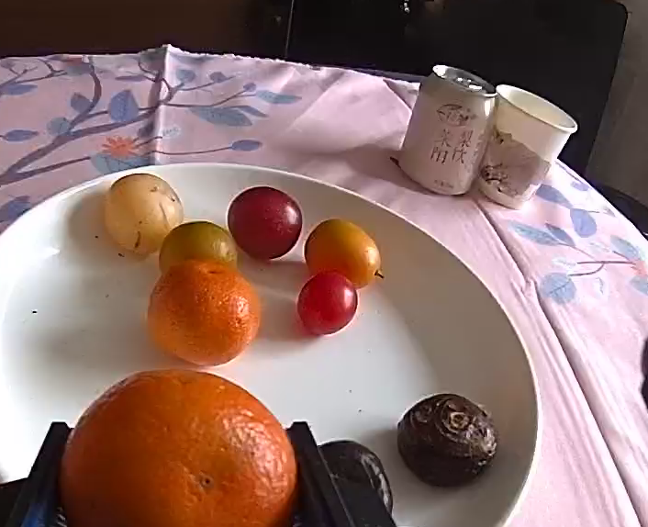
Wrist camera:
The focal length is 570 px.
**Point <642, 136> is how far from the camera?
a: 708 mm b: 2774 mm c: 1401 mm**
c

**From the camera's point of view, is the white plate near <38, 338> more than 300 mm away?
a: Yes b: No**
b

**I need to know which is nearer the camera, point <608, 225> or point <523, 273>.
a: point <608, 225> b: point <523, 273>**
b

